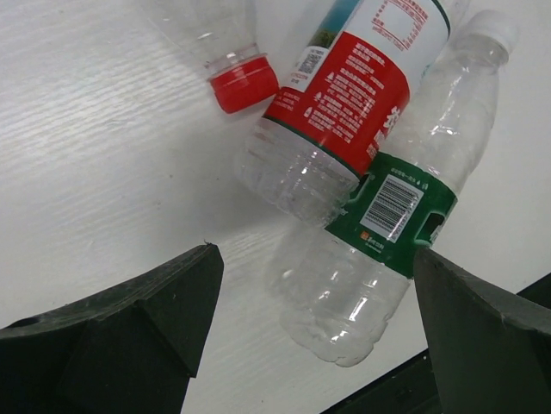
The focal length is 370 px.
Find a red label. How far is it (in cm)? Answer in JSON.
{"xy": [344, 112], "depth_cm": 17.6}
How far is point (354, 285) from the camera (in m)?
0.208
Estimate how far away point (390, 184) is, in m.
0.204
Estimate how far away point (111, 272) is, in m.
0.216
